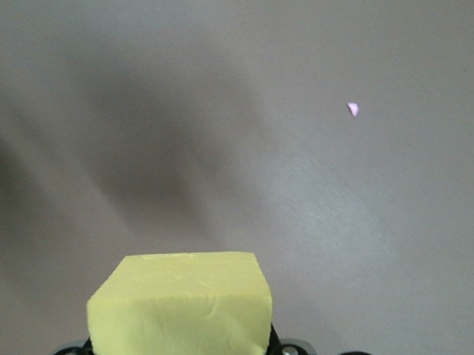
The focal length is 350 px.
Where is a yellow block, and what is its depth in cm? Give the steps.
Position in the image: (180, 321)
Endpoints: (89, 328), (270, 328)
Apparent size = 270 - 89 = 181 px
Real size ≈ 6.1 cm
Distance = focal length * real size / apparent size = 350 * 6.1 / 181 = 11.8 cm
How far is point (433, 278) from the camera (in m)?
0.297
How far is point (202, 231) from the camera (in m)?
0.306
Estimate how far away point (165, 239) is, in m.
0.310
